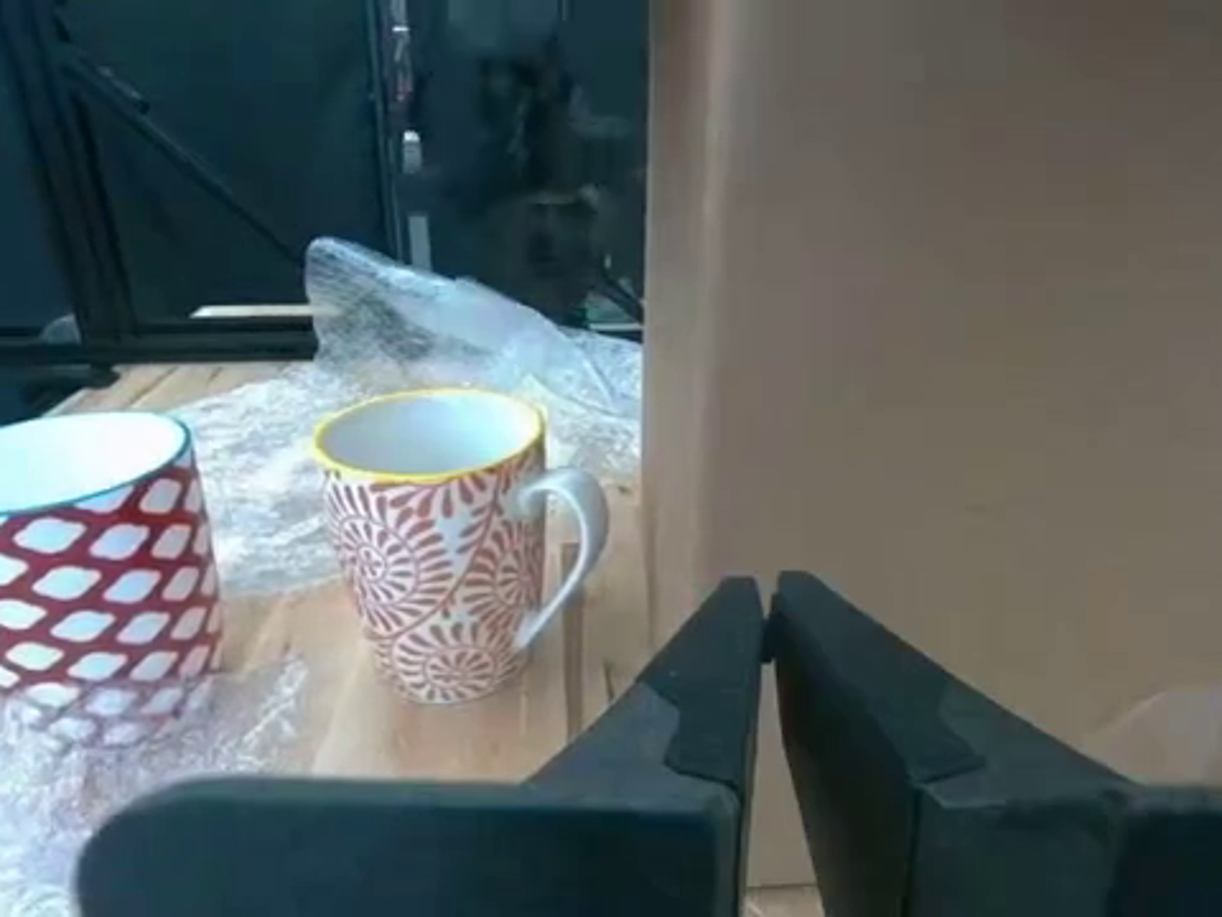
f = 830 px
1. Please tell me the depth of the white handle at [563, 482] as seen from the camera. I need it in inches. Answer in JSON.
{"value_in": 12.5}
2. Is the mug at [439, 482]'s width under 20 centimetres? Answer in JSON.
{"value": true}
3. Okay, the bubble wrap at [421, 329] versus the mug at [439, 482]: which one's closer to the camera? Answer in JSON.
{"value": "mug"}
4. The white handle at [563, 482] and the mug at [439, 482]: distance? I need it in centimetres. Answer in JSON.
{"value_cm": 5.2}
